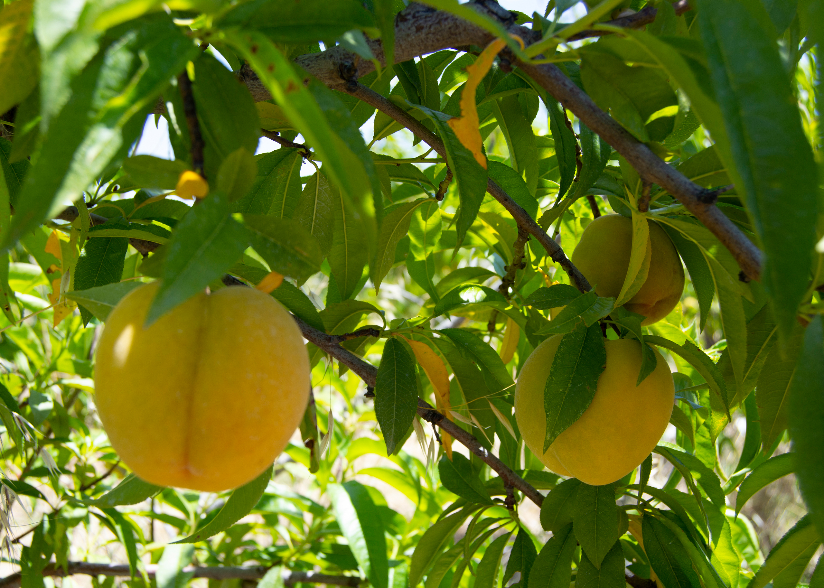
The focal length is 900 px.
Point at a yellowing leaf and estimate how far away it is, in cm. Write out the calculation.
Pixel: (468, 105)
Opposite edges: (466, 147), (496, 39)
Size in pixels = √((496 - 466)² + (147 - 39)²) = 112 px
Actual size ≈ 5.1 cm
Depth = focal length · actual size / size in pixels = 900 · 5.1 / 112 = 41.0 cm
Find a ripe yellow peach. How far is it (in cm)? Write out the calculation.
Pixel: (202, 386)
Opposite edges: (98, 406), (307, 365)
Size in pixels = √((307 - 98)² + (406 - 365)²) = 213 px
Actual size ≈ 7.7 cm
Depth = focal length · actual size / size in pixels = 900 · 7.7 / 213 = 32.5 cm
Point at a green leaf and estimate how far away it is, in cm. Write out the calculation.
Pixel: (460, 172)
Opposite edges: (442, 113), (471, 225)
Size in pixels = √((471 - 442)² + (225 - 113)²) = 116 px
Actual size ≈ 5.9 cm
Depth = focal length · actual size / size in pixels = 900 · 5.9 / 116 = 45.8 cm
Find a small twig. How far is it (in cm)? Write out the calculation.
Pixel: (192, 122)
Opposite edges: (183, 70), (203, 177)
Size in pixels = √((203 - 183)² + (177 - 70)²) = 109 px
Actual size ≈ 4.1 cm
Depth = focal length · actual size / size in pixels = 900 · 4.1 / 109 = 33.9 cm
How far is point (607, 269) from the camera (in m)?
0.567
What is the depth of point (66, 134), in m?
0.286
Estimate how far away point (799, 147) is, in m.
0.304
